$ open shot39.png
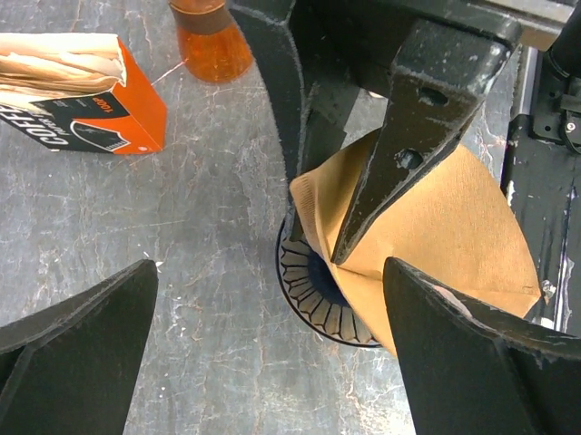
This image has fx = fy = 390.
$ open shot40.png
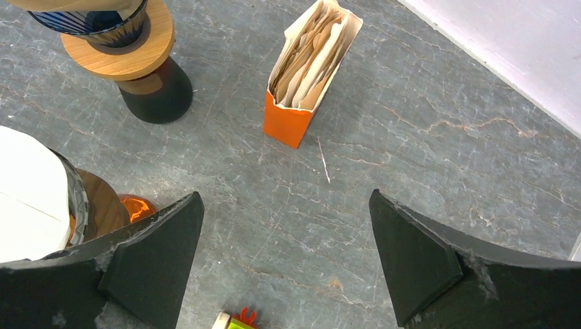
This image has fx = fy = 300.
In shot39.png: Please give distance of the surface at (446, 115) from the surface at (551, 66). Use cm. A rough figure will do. 43
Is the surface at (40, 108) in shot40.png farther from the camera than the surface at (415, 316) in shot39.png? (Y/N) Y
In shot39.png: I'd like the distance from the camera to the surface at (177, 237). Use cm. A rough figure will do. 41
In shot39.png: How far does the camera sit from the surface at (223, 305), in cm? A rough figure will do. 40
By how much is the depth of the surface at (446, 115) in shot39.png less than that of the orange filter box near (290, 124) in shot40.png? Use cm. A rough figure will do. 24
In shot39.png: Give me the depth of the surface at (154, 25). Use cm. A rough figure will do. 46
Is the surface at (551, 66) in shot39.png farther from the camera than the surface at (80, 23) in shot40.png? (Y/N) Y
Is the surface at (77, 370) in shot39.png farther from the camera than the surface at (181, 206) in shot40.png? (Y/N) N
